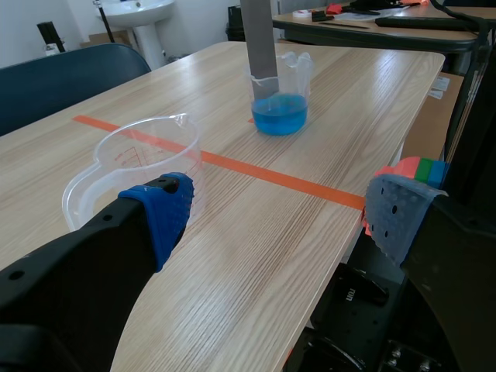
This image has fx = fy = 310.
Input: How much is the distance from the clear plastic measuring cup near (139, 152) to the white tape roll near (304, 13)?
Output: 36.3 inches
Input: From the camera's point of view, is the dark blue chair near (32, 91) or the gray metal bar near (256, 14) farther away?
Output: the dark blue chair
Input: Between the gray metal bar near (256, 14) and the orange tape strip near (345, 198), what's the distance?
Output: 9.1 inches
